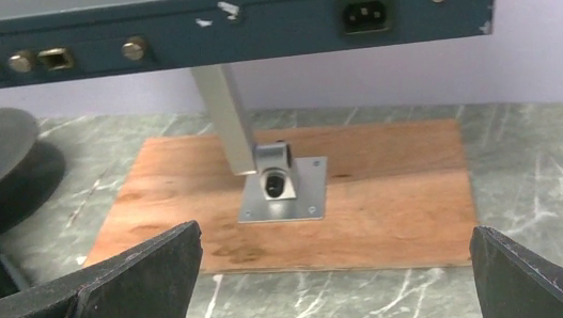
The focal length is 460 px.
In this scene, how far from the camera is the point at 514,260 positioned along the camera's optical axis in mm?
101

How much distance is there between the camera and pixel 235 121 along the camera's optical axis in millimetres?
485

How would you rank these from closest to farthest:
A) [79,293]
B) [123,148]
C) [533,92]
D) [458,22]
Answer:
[79,293] → [458,22] → [533,92] → [123,148]

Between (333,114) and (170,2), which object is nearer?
(170,2)

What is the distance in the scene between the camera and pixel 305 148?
613mm

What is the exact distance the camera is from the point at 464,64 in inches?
23.40

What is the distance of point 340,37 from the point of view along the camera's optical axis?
0.263m

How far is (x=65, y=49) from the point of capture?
0.948 ft

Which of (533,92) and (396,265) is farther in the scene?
(533,92)

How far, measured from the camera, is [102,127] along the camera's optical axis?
77.2 cm

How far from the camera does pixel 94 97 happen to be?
781 millimetres

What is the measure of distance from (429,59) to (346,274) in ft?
1.023

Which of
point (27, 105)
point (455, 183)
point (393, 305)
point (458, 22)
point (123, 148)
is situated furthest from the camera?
point (27, 105)

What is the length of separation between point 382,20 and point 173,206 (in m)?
0.408

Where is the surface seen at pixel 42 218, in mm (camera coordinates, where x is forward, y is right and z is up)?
(648, -306, -78)

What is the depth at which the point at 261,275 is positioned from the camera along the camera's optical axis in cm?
50.3

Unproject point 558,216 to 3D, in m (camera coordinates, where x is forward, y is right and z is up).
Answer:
(0.466, 0.302, -0.062)

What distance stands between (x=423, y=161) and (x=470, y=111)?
0.421ft

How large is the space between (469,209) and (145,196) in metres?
0.397

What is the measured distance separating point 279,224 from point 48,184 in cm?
35.5

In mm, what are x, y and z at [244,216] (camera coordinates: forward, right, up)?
(551, -42, -67)

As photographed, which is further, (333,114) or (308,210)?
(333,114)

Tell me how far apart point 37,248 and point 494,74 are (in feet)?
2.035
